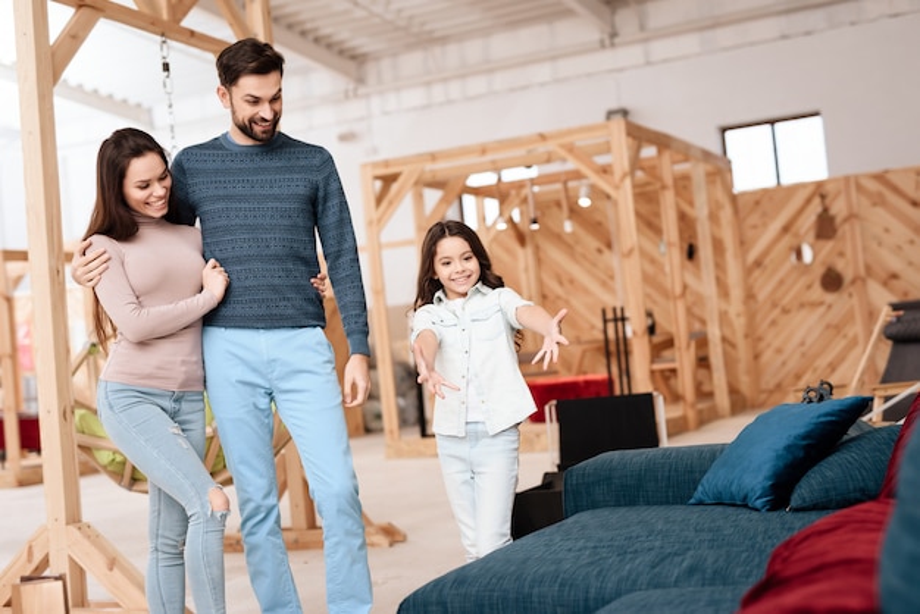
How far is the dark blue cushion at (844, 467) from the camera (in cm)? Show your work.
Endpoints: (801, 511), (900, 425)
True span: about 32.8 cm
Span in the image = sqrt((900 - 801)^2 + (511 - 425)^2) = 131 px
Focal length: about 1150 px
Depth = focal length * true span / span in the image = 1150 * 32.8 / 131 = 287.9 cm
